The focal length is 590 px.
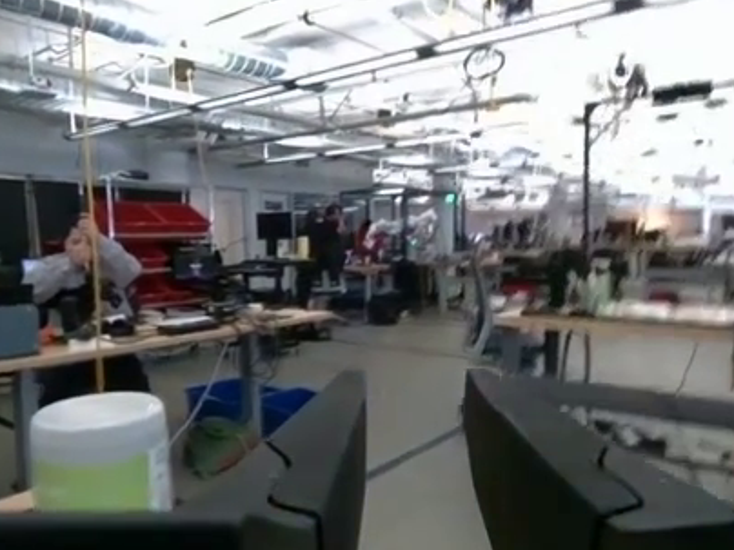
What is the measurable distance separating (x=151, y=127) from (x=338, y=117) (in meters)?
1.73

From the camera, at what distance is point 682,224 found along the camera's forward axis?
3729 millimetres

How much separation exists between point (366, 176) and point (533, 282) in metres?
3.45

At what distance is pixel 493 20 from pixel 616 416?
2.71m

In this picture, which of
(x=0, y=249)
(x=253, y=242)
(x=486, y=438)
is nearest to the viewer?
(x=486, y=438)

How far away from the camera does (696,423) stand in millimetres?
2185

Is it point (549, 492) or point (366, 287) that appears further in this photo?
point (366, 287)

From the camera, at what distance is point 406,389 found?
14.099 feet

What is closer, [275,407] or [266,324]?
[266,324]

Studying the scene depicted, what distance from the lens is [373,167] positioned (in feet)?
19.56

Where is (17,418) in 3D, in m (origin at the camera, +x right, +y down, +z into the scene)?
(-1.429, 0.586, 2.345)

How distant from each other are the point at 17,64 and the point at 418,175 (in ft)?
11.42

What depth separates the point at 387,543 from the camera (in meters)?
2.20

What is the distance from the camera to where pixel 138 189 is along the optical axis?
5.23 meters

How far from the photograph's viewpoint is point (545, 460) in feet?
0.23

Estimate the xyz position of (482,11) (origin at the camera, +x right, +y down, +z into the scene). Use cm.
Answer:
(79.7, -182.5, 413.3)

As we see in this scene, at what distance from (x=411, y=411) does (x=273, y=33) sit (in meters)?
3.06

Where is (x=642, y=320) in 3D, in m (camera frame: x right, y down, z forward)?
(1.070, 0.178, 2.296)

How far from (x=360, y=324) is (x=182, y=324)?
3.68 m

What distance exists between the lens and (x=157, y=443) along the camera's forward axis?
48.5 cm

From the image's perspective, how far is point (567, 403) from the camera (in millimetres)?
2514

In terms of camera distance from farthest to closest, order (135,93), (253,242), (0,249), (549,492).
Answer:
(253,242) > (135,93) > (0,249) > (549,492)

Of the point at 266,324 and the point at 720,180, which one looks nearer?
the point at 266,324
